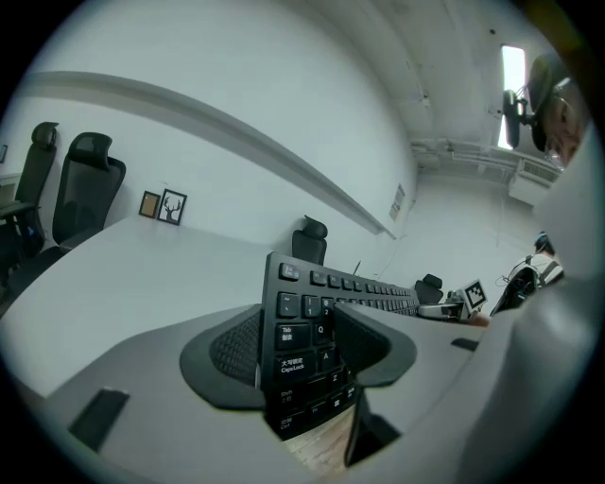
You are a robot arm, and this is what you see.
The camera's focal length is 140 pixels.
Prompt: Point to a keyboard.
Response: (364, 289)

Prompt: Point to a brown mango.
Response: I don't see a brown mango.

Prompt: Pick the nearer of the spot at pixel (287, 112) and the spot at pixel (430, 191). Answer in a sentence.
Response: Weighing the spot at pixel (287, 112) against the spot at pixel (430, 191) for camera distance, the nearer is the spot at pixel (287, 112).

Prompt: Of the two, the spot at pixel (408, 220) and the spot at pixel (431, 270), which is closest to the camera? Answer in a sentence.
Response: The nearer to the camera, of the spot at pixel (408, 220) and the spot at pixel (431, 270), is the spot at pixel (431, 270).

